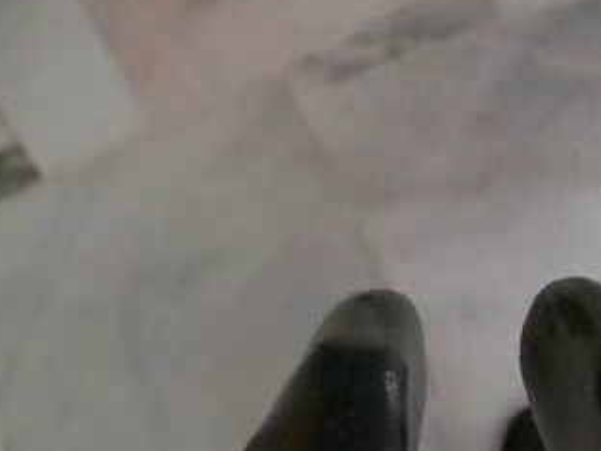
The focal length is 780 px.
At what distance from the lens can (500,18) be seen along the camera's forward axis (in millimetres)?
692

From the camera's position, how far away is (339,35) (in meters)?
0.72

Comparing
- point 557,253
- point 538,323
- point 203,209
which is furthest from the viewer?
point 203,209

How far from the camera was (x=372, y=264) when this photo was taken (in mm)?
681

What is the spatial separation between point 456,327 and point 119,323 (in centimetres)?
29.9

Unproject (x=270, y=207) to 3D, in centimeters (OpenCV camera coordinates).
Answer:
(-2.5, -1.5, 70.8)

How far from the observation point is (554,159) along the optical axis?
662 millimetres

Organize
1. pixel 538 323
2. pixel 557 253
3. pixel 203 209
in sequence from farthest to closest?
pixel 203 209, pixel 557 253, pixel 538 323

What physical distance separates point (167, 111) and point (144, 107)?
23 millimetres

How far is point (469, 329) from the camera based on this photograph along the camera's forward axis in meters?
0.65

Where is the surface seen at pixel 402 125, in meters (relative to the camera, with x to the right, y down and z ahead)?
(0.092, -0.089, 0.695)

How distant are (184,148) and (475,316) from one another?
0.30 meters

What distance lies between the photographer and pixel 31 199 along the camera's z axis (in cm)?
76.1

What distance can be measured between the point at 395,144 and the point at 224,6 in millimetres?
209

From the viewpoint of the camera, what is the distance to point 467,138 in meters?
0.68

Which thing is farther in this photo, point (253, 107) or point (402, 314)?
point (253, 107)

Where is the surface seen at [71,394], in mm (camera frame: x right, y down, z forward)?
(-199, 151, 721)

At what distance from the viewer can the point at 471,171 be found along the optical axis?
2.216 ft

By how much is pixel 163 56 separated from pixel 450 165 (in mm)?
287

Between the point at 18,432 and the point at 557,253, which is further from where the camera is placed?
the point at 18,432

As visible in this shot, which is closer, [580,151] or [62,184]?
[580,151]

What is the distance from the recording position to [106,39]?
77.8cm

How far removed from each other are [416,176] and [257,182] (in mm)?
142
